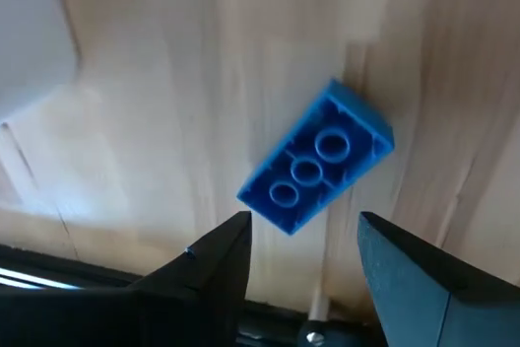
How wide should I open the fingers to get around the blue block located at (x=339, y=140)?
About 3 centimetres.
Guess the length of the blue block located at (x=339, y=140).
Maybe 7 centimetres.
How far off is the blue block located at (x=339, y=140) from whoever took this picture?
12 centimetres from the camera.
